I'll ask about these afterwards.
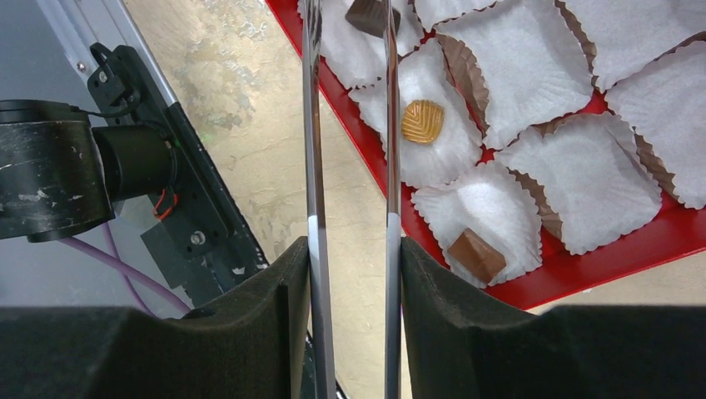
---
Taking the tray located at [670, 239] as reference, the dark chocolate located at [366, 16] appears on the left side in the photo.
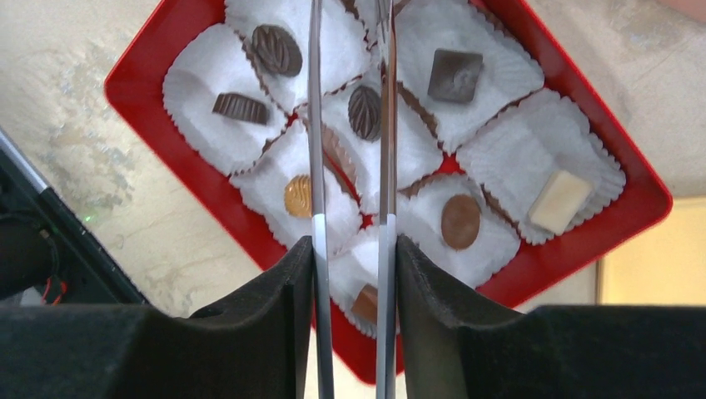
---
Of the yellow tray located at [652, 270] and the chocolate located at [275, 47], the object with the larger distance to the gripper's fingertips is the yellow tray.
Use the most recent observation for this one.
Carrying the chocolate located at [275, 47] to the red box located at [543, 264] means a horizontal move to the right in the frame.
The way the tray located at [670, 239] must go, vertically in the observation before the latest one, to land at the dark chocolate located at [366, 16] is up.
